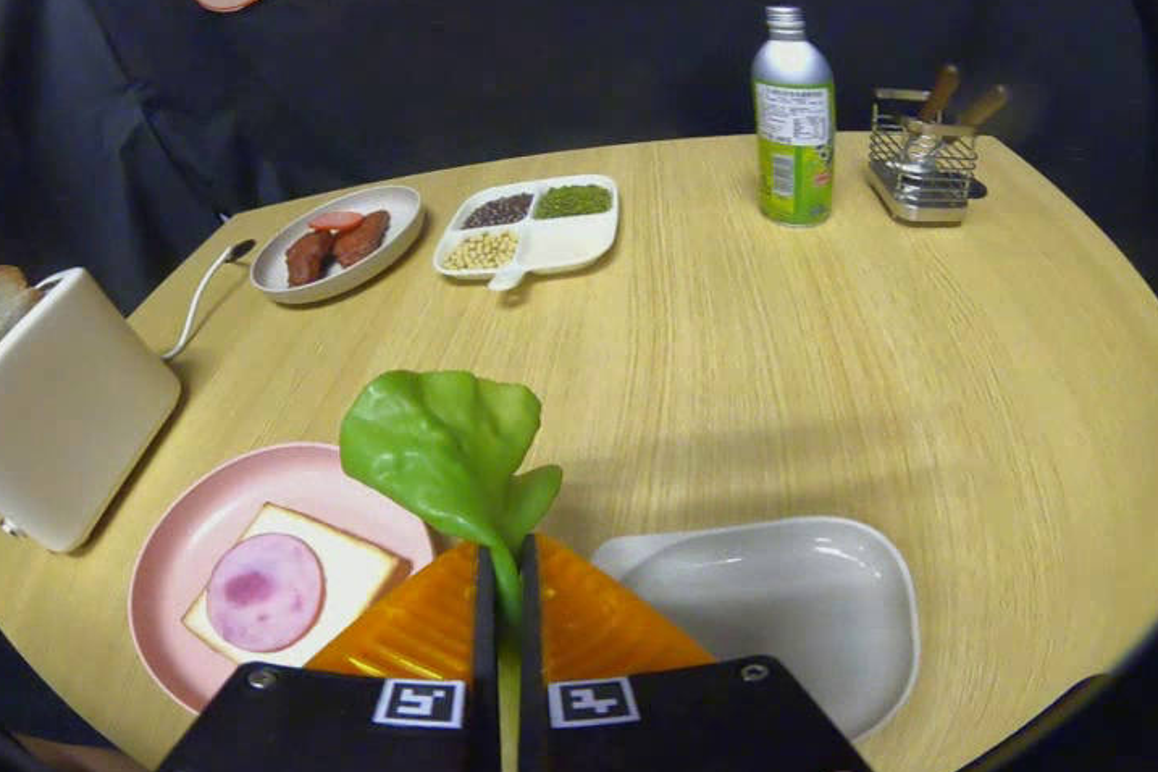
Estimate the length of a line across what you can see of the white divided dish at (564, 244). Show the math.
True span ≈ 16.8 cm
Edge pixels: (434, 251), (619, 214)
Span in pixels = √((619 - 434)² + (251 - 214)²) = 189 px
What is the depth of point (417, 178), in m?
0.680
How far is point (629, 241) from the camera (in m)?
0.419
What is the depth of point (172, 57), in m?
0.768
